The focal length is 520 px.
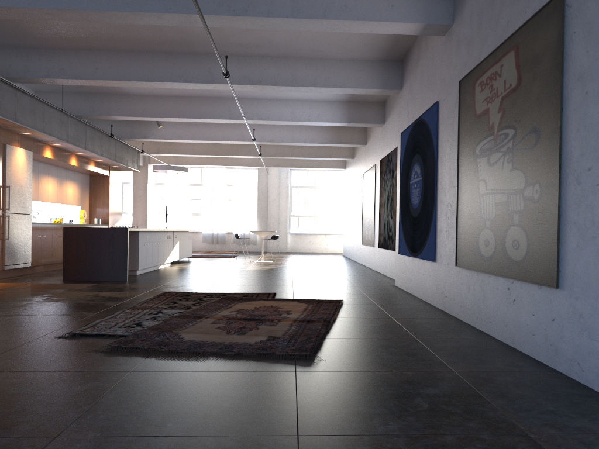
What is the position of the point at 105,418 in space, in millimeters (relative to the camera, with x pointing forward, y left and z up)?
(2596, 1084, -918)

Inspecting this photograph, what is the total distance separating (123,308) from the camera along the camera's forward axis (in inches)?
242

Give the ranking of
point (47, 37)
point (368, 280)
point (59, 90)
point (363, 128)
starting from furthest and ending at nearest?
point (363, 128), point (59, 90), point (368, 280), point (47, 37)

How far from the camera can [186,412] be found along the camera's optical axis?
8.88ft

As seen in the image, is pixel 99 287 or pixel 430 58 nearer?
pixel 430 58

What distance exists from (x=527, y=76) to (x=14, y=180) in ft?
29.9

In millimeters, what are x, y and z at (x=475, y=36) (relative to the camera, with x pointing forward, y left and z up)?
(5438, -1618, 2093)

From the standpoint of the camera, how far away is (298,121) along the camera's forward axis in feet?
39.0

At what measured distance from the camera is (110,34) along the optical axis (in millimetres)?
8039

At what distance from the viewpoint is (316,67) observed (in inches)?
355

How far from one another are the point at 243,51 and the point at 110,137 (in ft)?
20.6

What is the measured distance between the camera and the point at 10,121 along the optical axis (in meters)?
8.64

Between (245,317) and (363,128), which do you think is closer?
(245,317)

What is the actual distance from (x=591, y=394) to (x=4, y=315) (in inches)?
220

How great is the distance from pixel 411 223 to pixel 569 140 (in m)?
4.62

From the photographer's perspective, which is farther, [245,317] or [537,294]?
[245,317]

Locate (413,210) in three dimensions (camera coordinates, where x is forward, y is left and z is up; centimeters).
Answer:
(801, -143, 40)

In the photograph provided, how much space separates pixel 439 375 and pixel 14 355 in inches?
121

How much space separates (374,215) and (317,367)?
32.0ft

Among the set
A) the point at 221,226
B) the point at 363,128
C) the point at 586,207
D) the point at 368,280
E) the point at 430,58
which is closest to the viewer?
the point at 586,207

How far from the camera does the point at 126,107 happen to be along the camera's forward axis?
1165cm

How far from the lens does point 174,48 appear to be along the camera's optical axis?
861 cm

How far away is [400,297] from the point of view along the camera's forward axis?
7.62 metres
